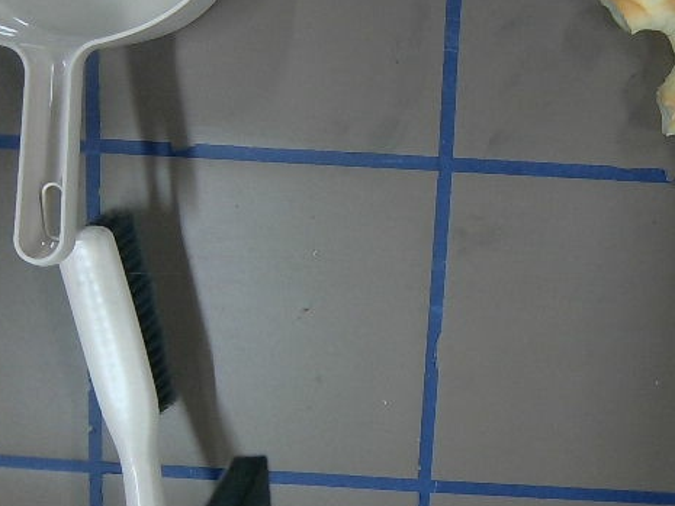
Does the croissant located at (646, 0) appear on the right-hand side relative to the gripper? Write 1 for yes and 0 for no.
1
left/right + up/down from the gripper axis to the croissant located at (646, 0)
0.126 m to the right and 0.172 m up
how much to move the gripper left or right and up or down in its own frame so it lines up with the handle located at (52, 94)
0.230 m to the left and 0.111 m up
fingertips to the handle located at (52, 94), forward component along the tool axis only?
About 0.243 m
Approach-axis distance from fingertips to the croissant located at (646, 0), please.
About 0.281 m
